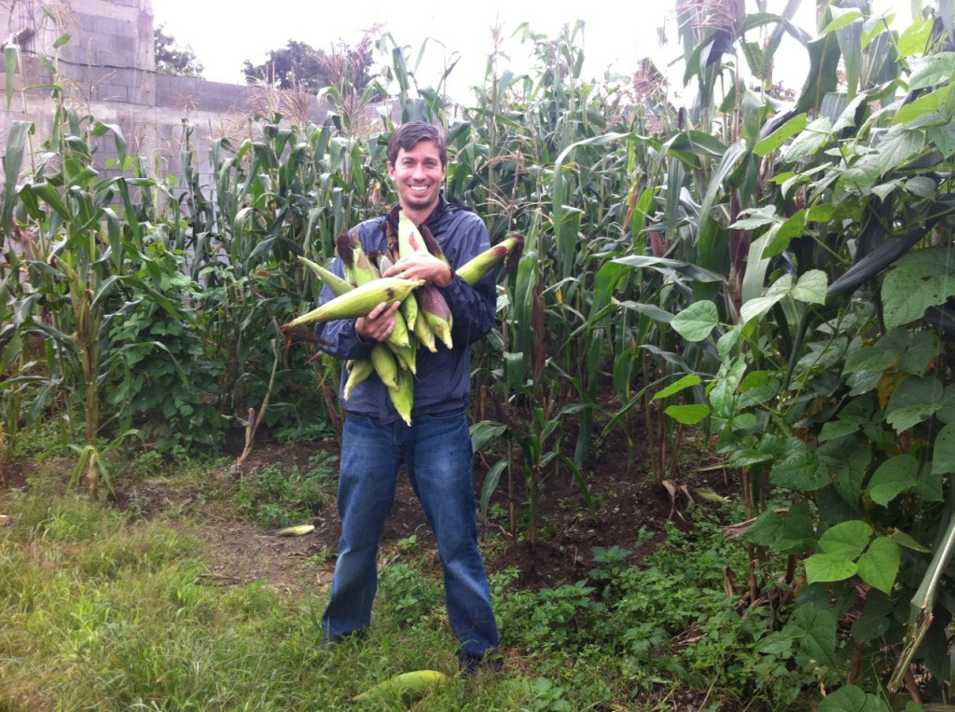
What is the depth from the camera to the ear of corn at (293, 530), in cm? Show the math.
Edge pixels: (272, 535), (315, 527)
Actual span across the line of sight ≈ 22.2 cm
Span in the image = √((315 − 272)² + (535 − 527)²) = 44 px
Focal length ≈ 760 px
Distance = focal length × actual span ÷ span in the image = 760 × 22.2 ÷ 44 = 383.5 cm
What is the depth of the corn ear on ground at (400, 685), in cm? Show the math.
Edge pixels: (353, 699), (447, 677)
Actual span across the line of sight ≈ 30.1 cm
Span in the image = √((447 − 353)² + (699 − 677)²) = 97 px
Distance = focal length × actual span ÷ span in the image = 760 × 30.1 ÷ 97 = 235.8 cm
